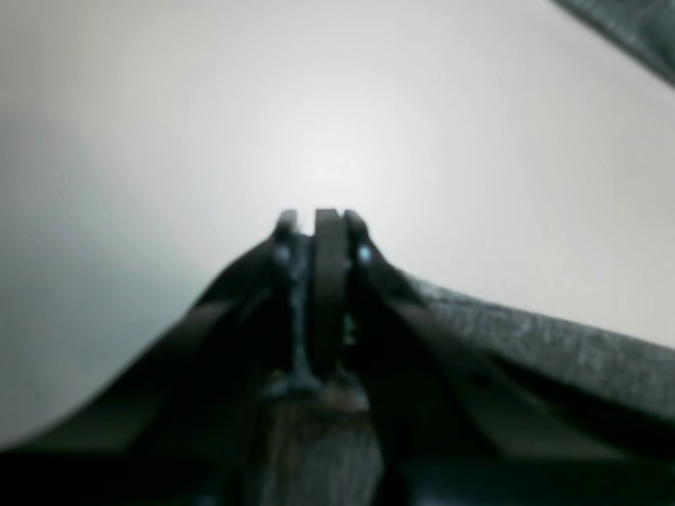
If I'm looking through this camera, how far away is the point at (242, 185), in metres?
0.214 metres
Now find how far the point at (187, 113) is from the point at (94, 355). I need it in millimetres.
145 millimetres
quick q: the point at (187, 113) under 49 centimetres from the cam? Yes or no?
yes
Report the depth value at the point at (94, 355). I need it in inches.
7.7 inches
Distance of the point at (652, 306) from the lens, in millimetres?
217 millimetres
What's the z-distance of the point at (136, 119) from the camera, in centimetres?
21.5 centimetres
